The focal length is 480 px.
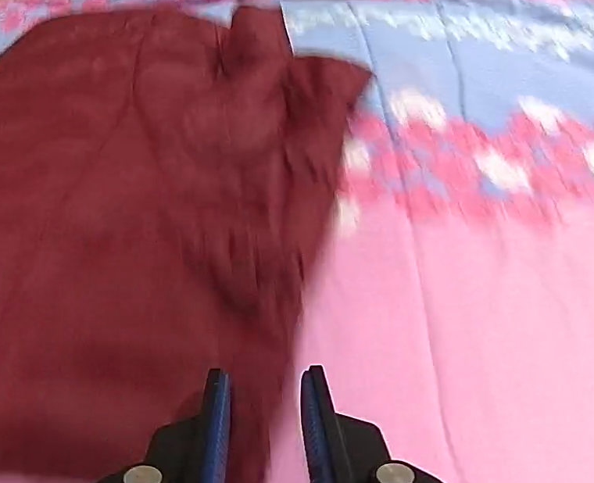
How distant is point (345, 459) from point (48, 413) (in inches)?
3.35

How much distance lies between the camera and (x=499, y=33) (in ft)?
1.385

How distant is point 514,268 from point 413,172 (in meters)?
0.092

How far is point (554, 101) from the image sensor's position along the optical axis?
34.5cm

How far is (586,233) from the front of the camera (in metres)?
0.247

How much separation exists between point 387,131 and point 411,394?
19.4 cm

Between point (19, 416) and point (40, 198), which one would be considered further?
point (40, 198)

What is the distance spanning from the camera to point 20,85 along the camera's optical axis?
230 millimetres

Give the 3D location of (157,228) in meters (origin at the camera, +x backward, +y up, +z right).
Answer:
(-0.162, 0.005, -0.048)

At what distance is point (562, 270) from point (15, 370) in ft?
0.811

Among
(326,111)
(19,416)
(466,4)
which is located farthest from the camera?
(466,4)

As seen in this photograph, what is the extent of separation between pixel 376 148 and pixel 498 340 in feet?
0.516

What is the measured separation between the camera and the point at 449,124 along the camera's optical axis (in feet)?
1.064

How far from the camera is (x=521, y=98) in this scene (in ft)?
1.140

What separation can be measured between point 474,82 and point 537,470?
0.301 m

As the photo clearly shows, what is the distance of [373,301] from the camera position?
222mm

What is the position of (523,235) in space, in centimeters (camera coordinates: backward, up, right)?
(-24.8, 0.4, 12.5)

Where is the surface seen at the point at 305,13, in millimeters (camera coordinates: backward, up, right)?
(-459, 233, 12)

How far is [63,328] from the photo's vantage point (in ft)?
0.428

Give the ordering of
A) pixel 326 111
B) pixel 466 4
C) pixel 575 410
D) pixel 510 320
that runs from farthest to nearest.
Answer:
pixel 466 4 → pixel 326 111 → pixel 510 320 → pixel 575 410

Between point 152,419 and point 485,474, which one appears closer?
point 152,419

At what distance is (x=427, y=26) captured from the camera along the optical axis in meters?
0.420
